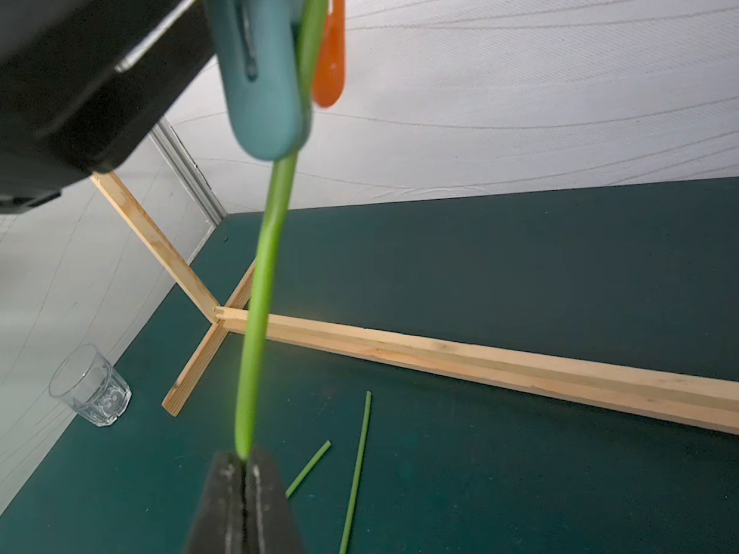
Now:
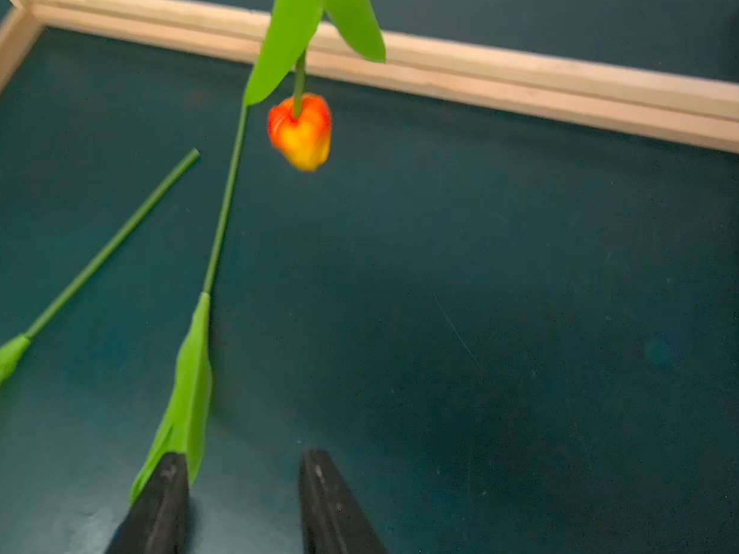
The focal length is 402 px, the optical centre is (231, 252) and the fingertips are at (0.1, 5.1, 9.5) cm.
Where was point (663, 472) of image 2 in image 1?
out of view
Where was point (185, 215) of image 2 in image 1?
[320, 505]
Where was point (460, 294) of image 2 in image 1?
out of view
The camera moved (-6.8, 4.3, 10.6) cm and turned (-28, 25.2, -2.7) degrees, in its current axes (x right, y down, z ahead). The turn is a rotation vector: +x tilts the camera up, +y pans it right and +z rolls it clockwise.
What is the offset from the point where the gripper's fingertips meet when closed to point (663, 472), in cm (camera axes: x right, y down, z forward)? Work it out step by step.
In image 1: out of view, so can't triangulate
Estimated depth ≈ 21.0 cm
Right of the camera ≈ 22.6 cm
Down from the camera ≈ 10.8 cm
From the fingertips = (right, down, depth) − fingertips = (22.6, 10.8, 21.0) − (0.1, 5.1, 9.5) = (22.5, 5.7, 11.5) cm
Would the fingertips close on that exact spot? no
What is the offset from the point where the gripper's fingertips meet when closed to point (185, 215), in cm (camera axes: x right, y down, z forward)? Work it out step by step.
In image 1: (320, 505)
Lens distortion: small, but non-square pixels can throw off triangulation
Estimated depth ≈ 31.8 cm
Right of the camera ≈ -3.6 cm
Down from the camera ≈ -2.7 cm
From the fingertips = (right, down, depth) − fingertips = (-3.6, -2.7, 31.8) − (0.1, 5.1, 9.5) = (-3.7, -7.8, 22.3) cm
Would the fingertips close on that exact spot? no
